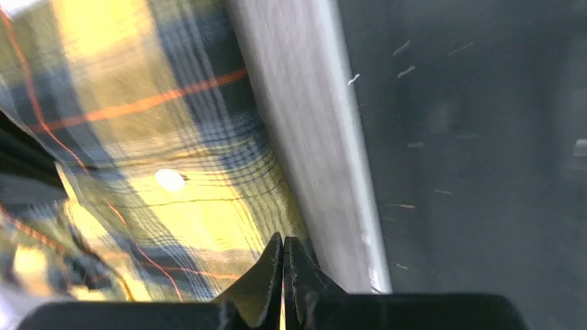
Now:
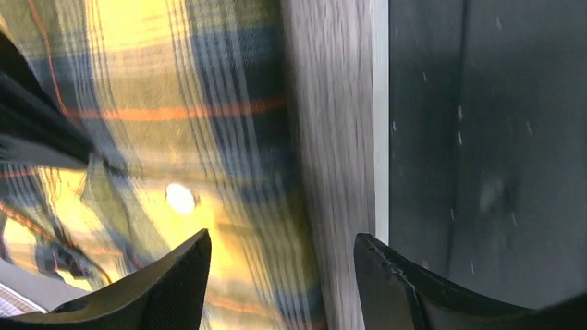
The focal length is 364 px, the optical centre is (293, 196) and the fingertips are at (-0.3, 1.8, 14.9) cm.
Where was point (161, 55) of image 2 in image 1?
[132, 51]
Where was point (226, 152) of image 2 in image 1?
[202, 125]
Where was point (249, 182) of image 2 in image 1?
[227, 148]
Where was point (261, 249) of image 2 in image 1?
[248, 210]
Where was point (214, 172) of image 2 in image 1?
[195, 146]
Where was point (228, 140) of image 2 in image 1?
[202, 113]
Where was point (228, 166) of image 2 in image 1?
[206, 138]
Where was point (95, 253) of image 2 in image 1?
[108, 258]
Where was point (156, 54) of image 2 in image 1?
[128, 51]
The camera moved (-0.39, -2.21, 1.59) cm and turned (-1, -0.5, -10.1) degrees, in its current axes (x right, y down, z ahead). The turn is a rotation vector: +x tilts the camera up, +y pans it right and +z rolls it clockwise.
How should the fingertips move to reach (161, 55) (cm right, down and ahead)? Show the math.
In image 1: (132, 51)
Lens distortion: small
With the camera's turn undone = (132, 51) rotated by (1, 0.5, 10.1) degrees = (163, 18)
Parallax in y = 18 - 55 = -37 px
Pixels from centre = 18 - 196 = -178 px
Depth = (focal length * move down - pixels from centre * move ahead) / parallax = (364 * (-2.21) - (-178) * 1.59) / (-37) = (-804.44 - (-283.02)) / (-37) = -521.42 / (-37) = 14.1 cm
Right of the camera = (x - centre x) * depth / focal length = (161 - 293) * 14.1 / 364 = -5.1 cm
Down from the camera = (y - centre y) * depth / focal length = (55 - 196) * 14.1 / 364 = -5.5 cm
Offset = (right, down, depth) - fingertips = (-5.1, -5.5, 14.1) - (-0.3, 1.8, 14.9) = (-4.8, -7.3, -0.8) cm
If I closed now, would that point be between the fingertips? no
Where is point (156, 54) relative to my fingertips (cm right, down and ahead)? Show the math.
In image 1: (128, 51)
Lens distortion: small
With the camera's turn undone = (128, 51) rotated by (1, 0.5, 10.1) degrees = (159, 18)
Parallax in y = 18 - 54 = -36 px
Pixels from centre = 18 - 196 = -178 px
Depth = (focal length * move down - pixels from centre * move ahead) / parallax = (364 * (-2.21) - (-178) * 1.59) / (-36) = (-804.44 - (-283.02)) / (-36) = -521.42 / (-36) = 14.5 cm
Right of the camera = (x - centre x) * depth / focal length = (156 - 293) * 14.5 / 364 = -5.5 cm
Down from the camera = (y - centre y) * depth / focal length = (54 - 196) * 14.5 / 364 = -5.7 cm
Offset = (right, down, depth) - fingertips = (-5.5, -5.7, 14.5) - (-0.3, 1.8, 14.9) = (-5.2, -7.5, -0.4) cm
If I closed now, would that point be between the fingertips? no
